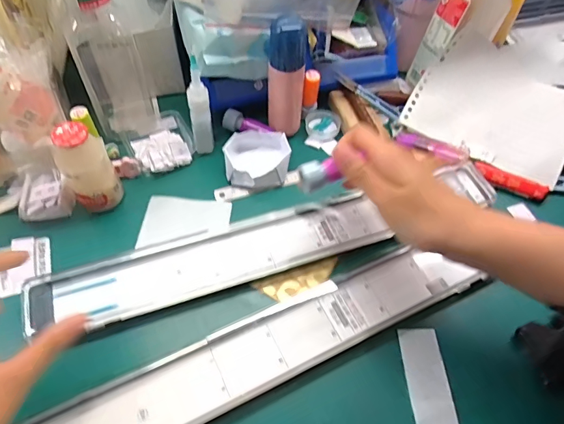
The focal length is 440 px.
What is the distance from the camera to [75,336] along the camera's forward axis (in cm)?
30.9

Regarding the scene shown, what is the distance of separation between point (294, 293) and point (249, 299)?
0.041 m

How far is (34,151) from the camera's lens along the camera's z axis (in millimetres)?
431

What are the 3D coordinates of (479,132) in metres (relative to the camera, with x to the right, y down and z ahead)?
(0.226, -0.092, 0.503)

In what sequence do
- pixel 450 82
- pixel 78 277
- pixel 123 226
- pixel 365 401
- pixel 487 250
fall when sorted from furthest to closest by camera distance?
pixel 450 82 > pixel 123 226 > pixel 78 277 > pixel 365 401 > pixel 487 250

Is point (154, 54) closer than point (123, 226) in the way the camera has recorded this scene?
No

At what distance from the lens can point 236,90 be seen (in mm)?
492

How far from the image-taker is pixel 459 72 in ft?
1.639

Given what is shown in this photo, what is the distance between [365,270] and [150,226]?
0.214m

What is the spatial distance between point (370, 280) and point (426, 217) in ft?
0.365

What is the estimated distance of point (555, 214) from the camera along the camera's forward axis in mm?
475

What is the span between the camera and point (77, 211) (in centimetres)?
44.7

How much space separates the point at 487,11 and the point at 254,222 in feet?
1.106

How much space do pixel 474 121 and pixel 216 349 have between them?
382mm

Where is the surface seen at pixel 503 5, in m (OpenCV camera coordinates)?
(0.239, -0.222, 0.472)

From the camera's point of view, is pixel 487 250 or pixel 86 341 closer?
pixel 487 250

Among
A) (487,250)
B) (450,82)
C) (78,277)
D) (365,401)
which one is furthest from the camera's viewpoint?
(450,82)

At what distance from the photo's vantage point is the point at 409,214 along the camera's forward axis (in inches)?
12.32

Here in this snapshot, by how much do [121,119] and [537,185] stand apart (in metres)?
0.474

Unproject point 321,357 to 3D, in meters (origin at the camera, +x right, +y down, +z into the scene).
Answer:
(0.032, 0.119, 0.357)

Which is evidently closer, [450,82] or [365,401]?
[365,401]

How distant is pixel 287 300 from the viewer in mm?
390

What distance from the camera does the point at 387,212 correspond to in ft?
1.070
